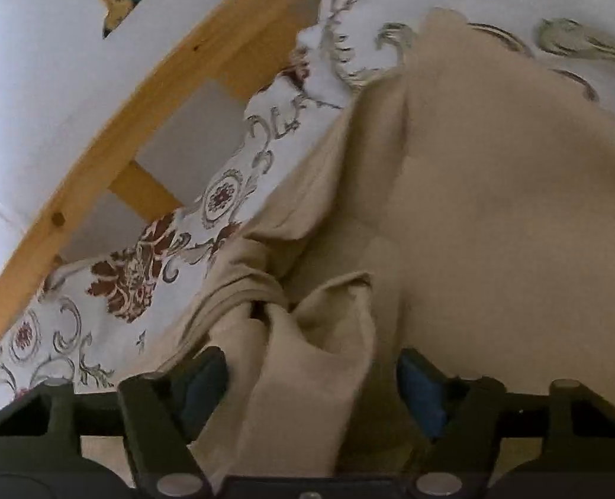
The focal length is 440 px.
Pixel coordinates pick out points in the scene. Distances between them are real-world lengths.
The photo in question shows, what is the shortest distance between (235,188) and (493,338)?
12.95 inches

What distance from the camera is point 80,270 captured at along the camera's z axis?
1.775ft

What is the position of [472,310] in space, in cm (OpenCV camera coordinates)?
(6.3, 2.3, 16.0)

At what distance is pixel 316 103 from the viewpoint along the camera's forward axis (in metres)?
0.32

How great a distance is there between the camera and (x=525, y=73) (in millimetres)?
145

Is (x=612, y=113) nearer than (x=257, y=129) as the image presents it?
Yes

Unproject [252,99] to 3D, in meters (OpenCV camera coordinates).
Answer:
(-0.058, -0.159, 0.448)

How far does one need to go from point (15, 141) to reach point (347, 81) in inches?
20.02

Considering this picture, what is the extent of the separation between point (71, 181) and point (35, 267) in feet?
0.48

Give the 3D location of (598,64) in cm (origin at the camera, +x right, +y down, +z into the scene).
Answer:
(13.4, -8.6, 16.0)

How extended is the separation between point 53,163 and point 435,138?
55.4cm

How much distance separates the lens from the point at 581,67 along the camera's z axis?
166 millimetres

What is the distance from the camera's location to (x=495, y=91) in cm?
15.9

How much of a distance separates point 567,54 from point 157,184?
1.553 feet

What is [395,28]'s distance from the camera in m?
0.26

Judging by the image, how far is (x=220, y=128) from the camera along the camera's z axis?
0.51 m

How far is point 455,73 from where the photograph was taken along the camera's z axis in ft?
0.59

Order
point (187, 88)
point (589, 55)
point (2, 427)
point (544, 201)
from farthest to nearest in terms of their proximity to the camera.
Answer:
point (187, 88) > point (589, 55) > point (544, 201) > point (2, 427)

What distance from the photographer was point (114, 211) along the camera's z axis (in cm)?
54.0

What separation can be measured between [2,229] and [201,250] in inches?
16.58

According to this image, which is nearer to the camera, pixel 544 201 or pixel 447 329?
pixel 544 201

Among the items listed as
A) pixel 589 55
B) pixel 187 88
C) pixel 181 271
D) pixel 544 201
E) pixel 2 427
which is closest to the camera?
pixel 2 427

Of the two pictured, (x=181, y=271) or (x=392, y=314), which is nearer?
(x=392, y=314)
